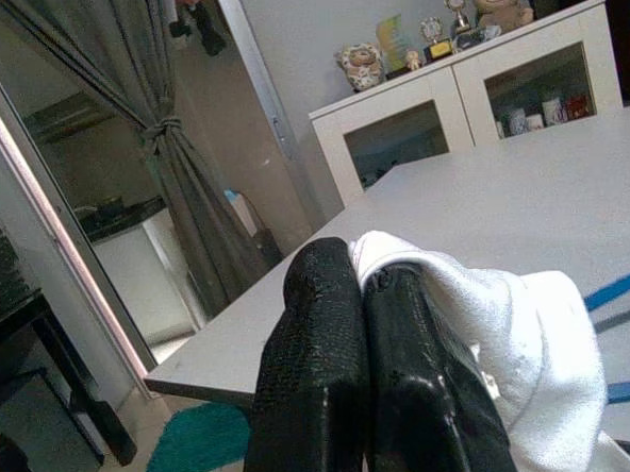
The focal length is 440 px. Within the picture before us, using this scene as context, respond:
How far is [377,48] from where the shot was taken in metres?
1.342

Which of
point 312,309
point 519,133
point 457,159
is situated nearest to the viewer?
point 312,309

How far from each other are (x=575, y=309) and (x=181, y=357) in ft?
1.461

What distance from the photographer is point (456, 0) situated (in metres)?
1.260

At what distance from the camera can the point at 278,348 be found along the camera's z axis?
6.8 centimetres

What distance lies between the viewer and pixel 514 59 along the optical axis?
1020 mm

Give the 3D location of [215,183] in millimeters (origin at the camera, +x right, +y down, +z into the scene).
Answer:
(-321, -170, 1394)

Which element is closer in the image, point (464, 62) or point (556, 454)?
point (556, 454)

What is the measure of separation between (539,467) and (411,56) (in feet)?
4.380

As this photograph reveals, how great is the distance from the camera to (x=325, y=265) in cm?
7.9

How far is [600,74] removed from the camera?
1.021 meters

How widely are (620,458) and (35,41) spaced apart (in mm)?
1609

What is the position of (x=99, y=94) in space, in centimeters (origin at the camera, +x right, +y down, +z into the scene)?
(-66.7, -44.0, 132.8)

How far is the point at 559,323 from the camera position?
98 millimetres

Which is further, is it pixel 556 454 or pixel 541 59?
pixel 541 59

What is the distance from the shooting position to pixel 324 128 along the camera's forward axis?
42.33 inches

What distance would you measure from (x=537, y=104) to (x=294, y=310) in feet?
4.173

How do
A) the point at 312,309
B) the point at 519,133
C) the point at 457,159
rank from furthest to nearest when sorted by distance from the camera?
the point at 519,133, the point at 457,159, the point at 312,309

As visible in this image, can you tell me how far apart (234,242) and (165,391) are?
987 millimetres

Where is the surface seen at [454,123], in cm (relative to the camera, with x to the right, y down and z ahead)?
(35.0, -28.1, 107.0)

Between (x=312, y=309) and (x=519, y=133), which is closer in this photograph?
(x=312, y=309)

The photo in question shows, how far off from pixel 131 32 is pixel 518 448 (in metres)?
1.482

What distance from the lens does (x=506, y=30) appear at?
126.1cm
